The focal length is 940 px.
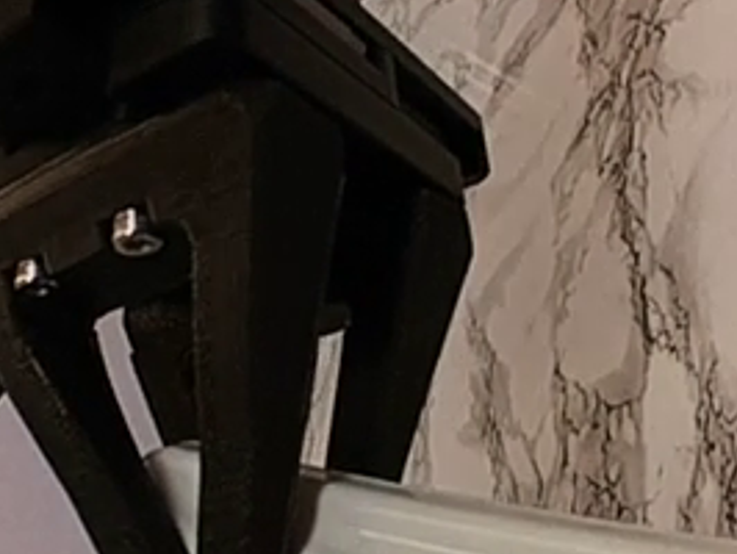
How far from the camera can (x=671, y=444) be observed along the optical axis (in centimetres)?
30.5

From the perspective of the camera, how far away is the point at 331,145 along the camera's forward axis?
0.122m

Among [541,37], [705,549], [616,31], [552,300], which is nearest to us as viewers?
[705,549]

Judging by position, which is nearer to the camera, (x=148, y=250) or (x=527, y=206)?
(x=148, y=250)

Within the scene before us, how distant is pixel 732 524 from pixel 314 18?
21.7 centimetres

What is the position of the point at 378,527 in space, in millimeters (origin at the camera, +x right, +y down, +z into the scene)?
(1, 33, 121)

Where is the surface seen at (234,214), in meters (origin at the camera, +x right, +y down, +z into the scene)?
(-0.017, -0.008, 0.115)

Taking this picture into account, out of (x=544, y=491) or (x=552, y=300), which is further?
(x=552, y=300)

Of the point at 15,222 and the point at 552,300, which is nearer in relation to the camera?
the point at 15,222

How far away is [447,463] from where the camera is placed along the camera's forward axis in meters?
0.423

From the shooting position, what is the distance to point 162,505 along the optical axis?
0.134 metres

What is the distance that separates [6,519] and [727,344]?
506 millimetres

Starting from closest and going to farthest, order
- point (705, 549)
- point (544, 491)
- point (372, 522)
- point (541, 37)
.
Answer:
1. point (705, 549)
2. point (372, 522)
3. point (544, 491)
4. point (541, 37)

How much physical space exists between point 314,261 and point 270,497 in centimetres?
3.1

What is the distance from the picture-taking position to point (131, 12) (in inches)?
4.66

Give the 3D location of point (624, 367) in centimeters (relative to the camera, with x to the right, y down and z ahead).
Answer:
(9.6, 3.4, 34.1)

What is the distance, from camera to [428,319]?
154 millimetres

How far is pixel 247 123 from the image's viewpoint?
114mm

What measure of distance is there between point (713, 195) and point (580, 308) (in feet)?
0.249

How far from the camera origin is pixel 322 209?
121mm

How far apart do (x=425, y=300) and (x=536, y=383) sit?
0.242 meters

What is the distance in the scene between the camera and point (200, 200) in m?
0.117
